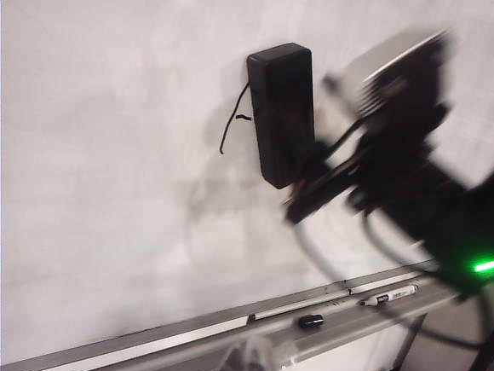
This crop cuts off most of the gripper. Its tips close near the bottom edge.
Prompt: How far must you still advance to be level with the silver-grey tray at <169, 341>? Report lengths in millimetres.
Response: roughly 243mm

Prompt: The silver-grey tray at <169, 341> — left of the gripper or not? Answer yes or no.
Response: yes

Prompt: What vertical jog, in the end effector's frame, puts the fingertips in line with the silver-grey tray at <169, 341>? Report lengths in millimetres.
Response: down 267mm

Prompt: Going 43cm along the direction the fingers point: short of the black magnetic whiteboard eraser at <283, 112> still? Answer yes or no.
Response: no

